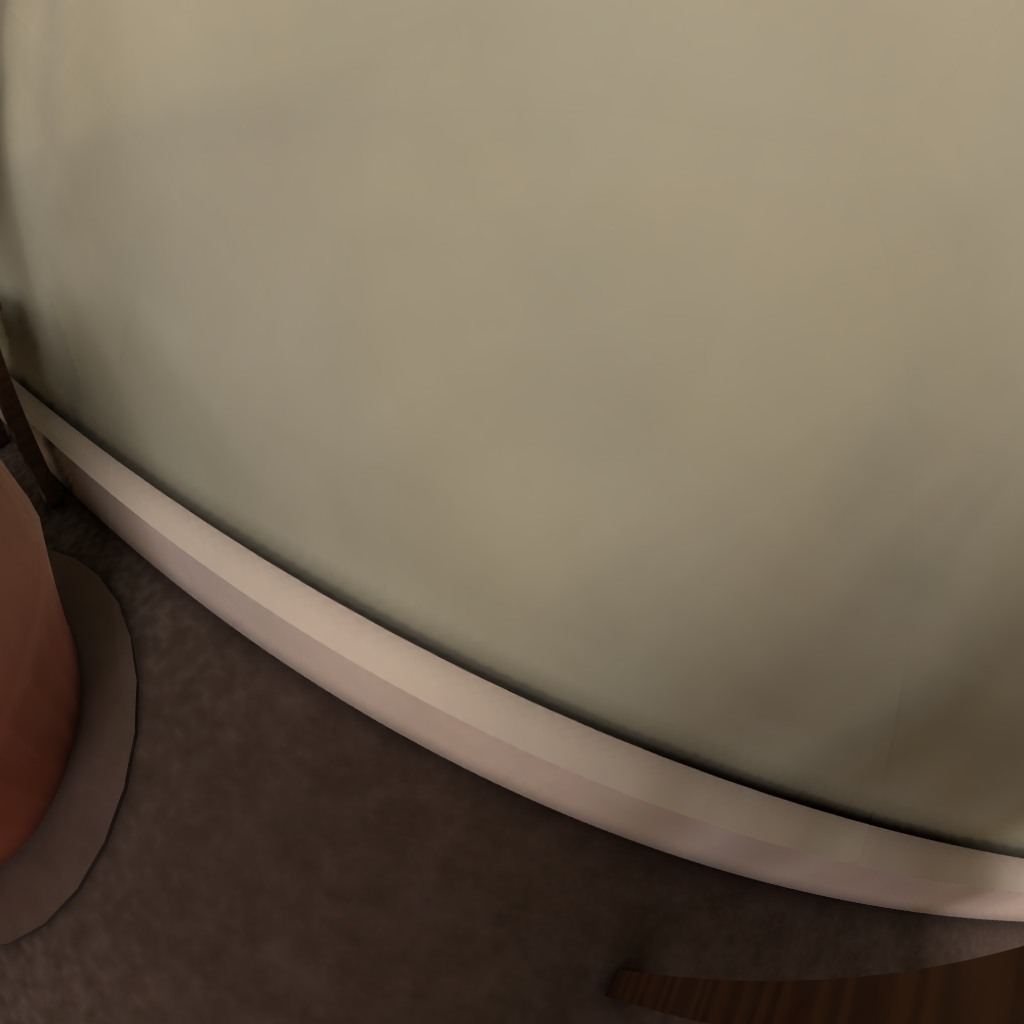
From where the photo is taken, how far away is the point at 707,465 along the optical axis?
0.240m

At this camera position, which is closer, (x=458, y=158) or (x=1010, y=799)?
(x=458, y=158)

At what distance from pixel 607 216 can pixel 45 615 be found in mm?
561

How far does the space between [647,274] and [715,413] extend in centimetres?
7.1

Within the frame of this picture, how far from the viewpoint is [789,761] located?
13.94 inches

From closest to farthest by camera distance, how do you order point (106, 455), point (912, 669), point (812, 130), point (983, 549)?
point (812, 130) → point (983, 549) → point (912, 669) → point (106, 455)

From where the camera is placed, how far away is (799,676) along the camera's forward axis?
0.965 ft

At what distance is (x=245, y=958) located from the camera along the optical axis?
29.5 centimetres

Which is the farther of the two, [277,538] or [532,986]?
[277,538]

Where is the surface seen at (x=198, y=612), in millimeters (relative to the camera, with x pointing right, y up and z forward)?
(-398, -128, 560)

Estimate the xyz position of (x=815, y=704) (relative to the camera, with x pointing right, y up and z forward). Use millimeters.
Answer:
(216, -137, 303)

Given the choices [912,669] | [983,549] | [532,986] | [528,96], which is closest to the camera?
[528,96]

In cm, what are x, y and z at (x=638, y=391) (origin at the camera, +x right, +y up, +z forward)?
(6.0, 5.7, 23.3)

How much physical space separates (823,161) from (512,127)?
0.128 meters

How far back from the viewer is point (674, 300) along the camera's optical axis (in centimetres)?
19.9

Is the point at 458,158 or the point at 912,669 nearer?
the point at 458,158

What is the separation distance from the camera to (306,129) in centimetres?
20.8

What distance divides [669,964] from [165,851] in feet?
1.659

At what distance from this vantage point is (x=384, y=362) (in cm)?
28.7

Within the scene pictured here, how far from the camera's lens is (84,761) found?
374 millimetres

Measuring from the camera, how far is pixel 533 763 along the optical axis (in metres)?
0.400

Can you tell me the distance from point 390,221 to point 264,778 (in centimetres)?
50.7

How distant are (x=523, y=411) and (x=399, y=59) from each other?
0.195m
